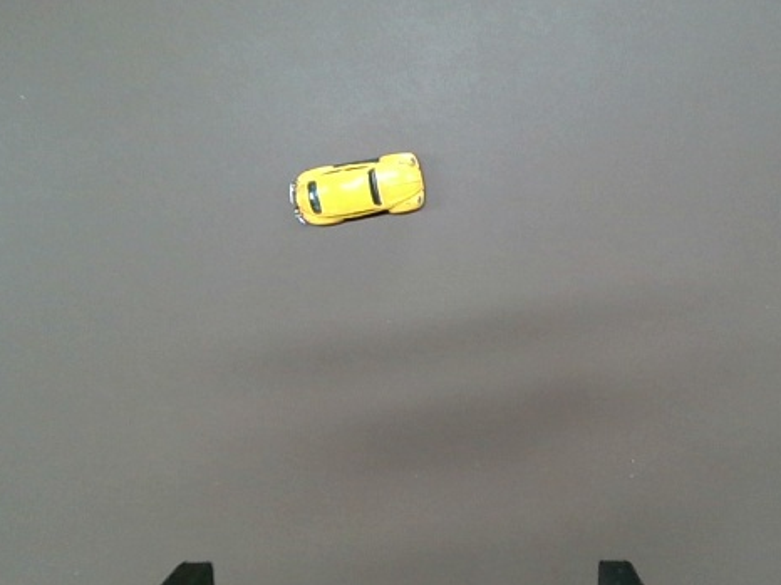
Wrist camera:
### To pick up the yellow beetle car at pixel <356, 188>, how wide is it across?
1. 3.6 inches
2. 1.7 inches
2.

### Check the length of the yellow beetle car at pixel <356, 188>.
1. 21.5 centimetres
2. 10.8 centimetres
2.

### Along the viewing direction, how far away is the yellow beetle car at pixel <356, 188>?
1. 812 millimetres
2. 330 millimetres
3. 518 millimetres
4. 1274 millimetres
3.

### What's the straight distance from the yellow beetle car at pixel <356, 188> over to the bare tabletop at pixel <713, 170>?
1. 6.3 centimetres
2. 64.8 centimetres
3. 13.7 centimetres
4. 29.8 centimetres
4.

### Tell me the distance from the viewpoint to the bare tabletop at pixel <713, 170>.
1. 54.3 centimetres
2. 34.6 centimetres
1.

